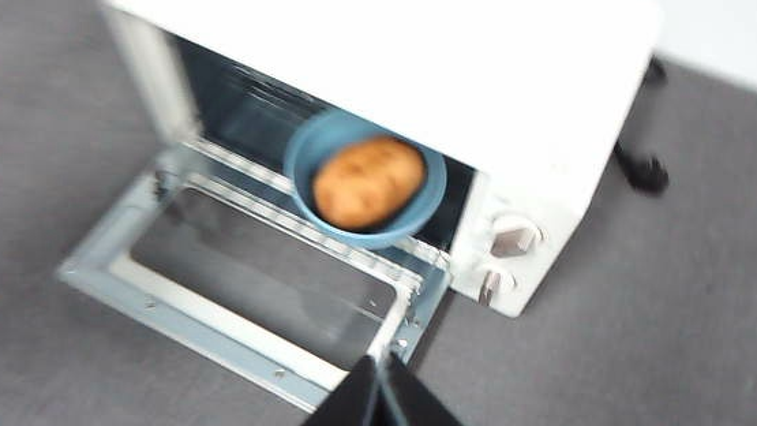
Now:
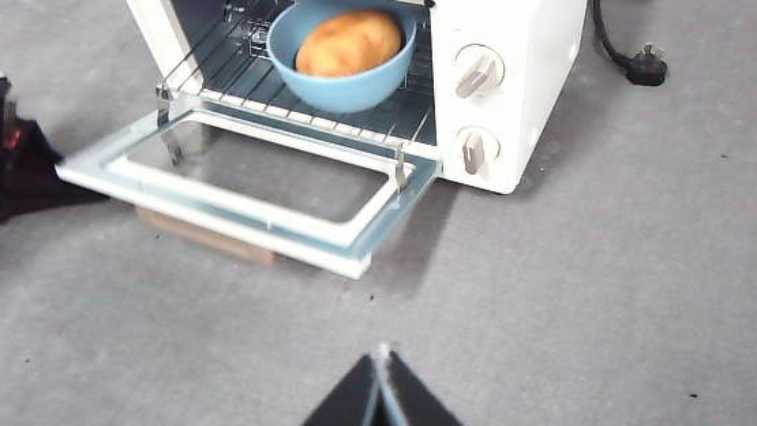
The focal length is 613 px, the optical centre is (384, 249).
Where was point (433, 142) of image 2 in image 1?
[444, 249]
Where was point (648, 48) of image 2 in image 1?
[654, 158]
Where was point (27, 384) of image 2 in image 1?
out of view
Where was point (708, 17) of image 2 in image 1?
[712, 121]
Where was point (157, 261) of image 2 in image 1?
[146, 337]
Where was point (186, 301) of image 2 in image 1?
[177, 389]
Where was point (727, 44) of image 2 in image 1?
[726, 157]
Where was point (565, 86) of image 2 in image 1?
hidden
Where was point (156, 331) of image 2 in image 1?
[145, 422]
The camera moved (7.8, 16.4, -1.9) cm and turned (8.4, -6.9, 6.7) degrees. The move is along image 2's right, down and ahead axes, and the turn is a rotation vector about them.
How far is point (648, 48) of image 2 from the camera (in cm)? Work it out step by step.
In image 1: (654, 158)
Lens distortion: small
With the camera's turn undone = (654, 158) rotated by (-8.4, 6.9, -6.7) degrees = (734, 209)
Parallax in y = 209 − 48 = 161 px
Pixels from centre = 209 − 249 = -40 px
Depth = (focal length × move down − pixels from centre × move ahead) / parallax = (613 × 16.4 − (-40) × (-1.9)) / 161 = (10053.2 − 76) / 161 = 9977.2 / 161 = 62.0 cm
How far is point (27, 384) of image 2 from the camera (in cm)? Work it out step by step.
In image 1: out of view, so can't triangulate
Depth ≈ 49.5 cm
